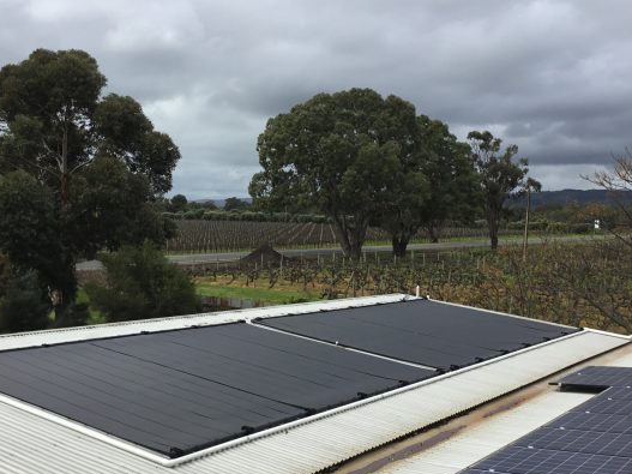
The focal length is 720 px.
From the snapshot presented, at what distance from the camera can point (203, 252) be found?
69.7m

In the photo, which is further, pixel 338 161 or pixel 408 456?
pixel 338 161

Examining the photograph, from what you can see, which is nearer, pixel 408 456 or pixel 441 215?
pixel 408 456

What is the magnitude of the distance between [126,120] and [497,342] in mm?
23085

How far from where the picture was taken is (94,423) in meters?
7.49

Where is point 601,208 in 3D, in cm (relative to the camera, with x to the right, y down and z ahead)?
(1177, -118, 3015)

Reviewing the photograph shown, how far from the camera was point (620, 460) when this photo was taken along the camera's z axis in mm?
6952

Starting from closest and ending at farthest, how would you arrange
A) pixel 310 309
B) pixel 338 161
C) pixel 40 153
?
pixel 310 309
pixel 40 153
pixel 338 161

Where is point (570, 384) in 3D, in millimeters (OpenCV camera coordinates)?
(4036, 2345, 11546)

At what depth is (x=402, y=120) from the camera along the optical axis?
50760 millimetres

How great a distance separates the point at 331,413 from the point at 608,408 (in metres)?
3.57

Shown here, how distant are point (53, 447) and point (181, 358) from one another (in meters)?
3.78

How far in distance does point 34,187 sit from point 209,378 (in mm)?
21488

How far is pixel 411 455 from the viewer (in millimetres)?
8161

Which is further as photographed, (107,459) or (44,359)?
(44,359)

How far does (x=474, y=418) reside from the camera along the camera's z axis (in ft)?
32.6

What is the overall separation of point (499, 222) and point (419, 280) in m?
42.2

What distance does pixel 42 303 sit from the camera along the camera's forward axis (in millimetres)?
22177

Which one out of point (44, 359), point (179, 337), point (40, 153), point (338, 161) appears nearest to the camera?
point (44, 359)

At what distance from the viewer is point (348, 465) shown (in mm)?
7782

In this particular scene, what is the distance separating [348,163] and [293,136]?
159 inches

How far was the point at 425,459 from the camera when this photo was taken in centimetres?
791

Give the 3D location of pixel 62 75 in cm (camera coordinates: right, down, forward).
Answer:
(-1127, -721, 3201)
